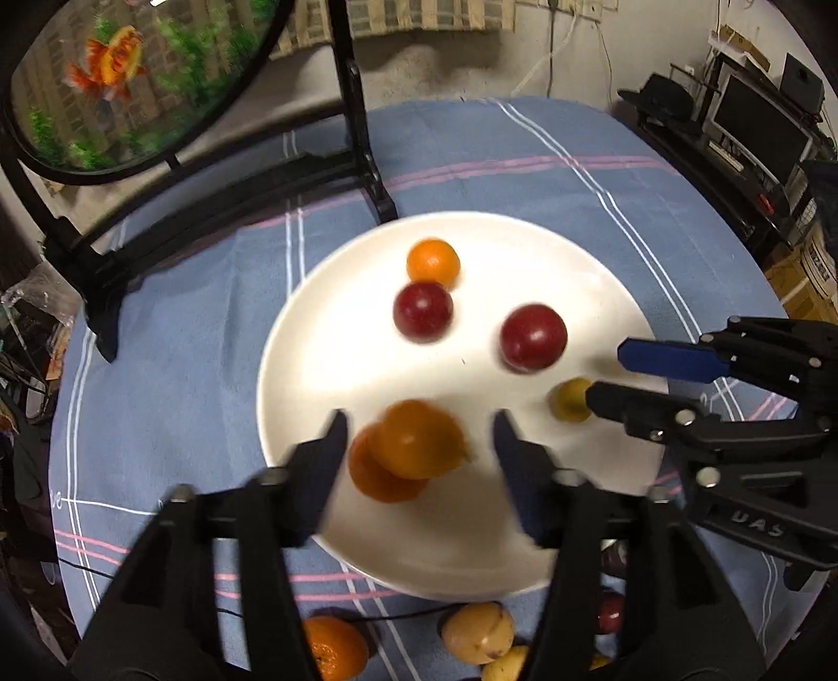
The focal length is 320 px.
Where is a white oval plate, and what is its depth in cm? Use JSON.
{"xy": [335, 351], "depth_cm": 20.8}
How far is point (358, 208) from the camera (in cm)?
29.7
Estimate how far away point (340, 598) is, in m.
0.136
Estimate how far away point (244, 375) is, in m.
0.204
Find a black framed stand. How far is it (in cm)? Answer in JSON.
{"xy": [301, 176], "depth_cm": 26.6}
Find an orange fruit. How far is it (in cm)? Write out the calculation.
Position in the image: (432, 261)
Opposite edges: (408, 256), (460, 268)
Size in pixels = √((460 − 408)² + (268 − 256)²) = 53 px
Real size ≈ 3.6 cm
Depth = focal length × real size / size in pixels = 320 × 3.6 / 53 = 21.7 cm
